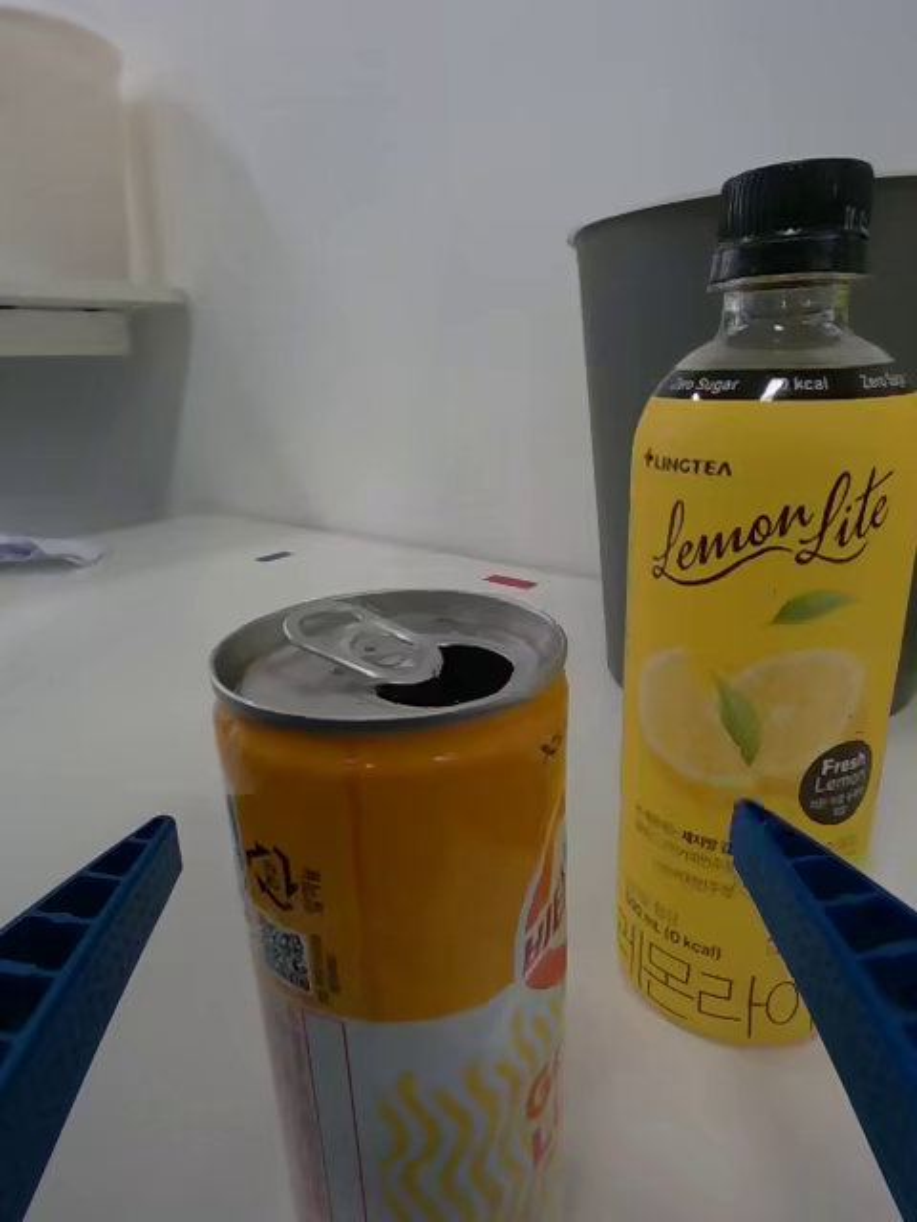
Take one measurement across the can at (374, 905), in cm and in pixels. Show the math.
Physical size ≈ 4.8 cm
Endpoints: (245, 905), (564, 905)
Size in the image = 564 - 245 = 319 px
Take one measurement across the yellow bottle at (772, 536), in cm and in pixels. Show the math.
Physical size ≈ 20.3 cm
Endpoints: (756, 1043), (785, 164)
Size in the image = sqrt((785 - 756)^2 + (1043 - 164)^2) = 879 px
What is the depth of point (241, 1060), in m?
0.197
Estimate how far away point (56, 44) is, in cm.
73.5
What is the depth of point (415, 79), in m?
0.608
